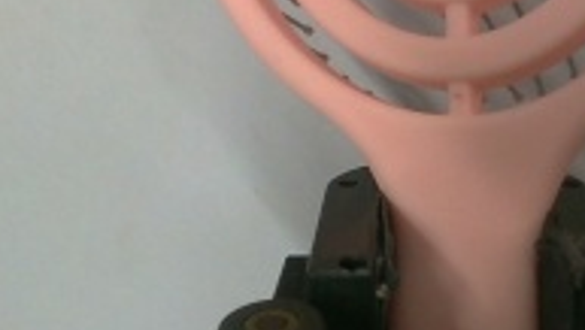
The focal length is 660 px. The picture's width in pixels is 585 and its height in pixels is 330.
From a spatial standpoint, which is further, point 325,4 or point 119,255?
point 119,255

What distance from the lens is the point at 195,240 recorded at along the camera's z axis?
137mm

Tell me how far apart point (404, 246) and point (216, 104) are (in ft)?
0.242

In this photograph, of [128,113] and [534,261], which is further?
[128,113]

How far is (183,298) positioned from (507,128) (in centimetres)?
8.5

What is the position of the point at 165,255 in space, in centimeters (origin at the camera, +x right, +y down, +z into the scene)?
(-2.5, 1.9, 13.8)

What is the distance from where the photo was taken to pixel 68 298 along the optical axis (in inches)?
5.54

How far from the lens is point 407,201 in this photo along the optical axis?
0.246 feet

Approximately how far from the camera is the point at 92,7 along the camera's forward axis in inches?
5.88

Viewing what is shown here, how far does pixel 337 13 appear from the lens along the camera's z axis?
81mm

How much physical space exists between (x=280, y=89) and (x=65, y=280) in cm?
5.9

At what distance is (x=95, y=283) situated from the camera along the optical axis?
14.0 centimetres

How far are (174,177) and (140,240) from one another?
0.015 meters

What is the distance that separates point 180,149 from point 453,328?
0.081 meters

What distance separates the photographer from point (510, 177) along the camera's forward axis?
71 millimetres

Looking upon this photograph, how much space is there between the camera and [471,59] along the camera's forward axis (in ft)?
0.235

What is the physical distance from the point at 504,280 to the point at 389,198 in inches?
0.64

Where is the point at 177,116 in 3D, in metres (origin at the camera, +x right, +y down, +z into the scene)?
(-0.023, -0.010, 0.142)

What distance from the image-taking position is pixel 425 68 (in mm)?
76

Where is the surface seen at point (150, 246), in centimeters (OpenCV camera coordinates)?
(-2.8, 1.7, 13.9)

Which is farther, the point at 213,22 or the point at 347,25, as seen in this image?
the point at 213,22
